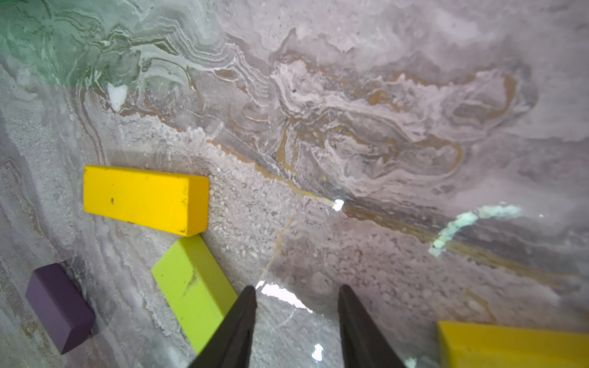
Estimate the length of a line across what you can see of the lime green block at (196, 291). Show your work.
Actual size ≈ 3.4 cm
Opposite edges: (170, 306), (225, 276)
Apparent size = √((225 - 170)² + (306 - 276)²) = 63 px
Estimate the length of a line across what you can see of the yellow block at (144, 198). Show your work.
Actual size ≈ 3.0 cm
Opposite edges: (142, 225), (148, 170)
Apparent size = √((148 - 142)² + (225 - 170)²) = 55 px
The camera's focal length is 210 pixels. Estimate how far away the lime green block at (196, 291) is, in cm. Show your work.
Distance from the camera = focal length × actual size / apparent size = 210 × 3.4 / 63 = 11.3 cm
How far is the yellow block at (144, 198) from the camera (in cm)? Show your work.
Distance from the camera = focal length × actual size / apparent size = 210 × 3.0 / 55 = 11.5 cm
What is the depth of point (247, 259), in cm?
11.5
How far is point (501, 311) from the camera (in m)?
0.078
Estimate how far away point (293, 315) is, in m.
0.107
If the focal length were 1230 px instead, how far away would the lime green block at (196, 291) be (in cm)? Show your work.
Distance from the camera = focal length × actual size / apparent size = 1230 × 3.4 / 63 = 66.4 cm
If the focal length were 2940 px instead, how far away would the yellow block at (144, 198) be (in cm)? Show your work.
Distance from the camera = focal length × actual size / apparent size = 2940 × 3.0 / 55 = 160.4 cm
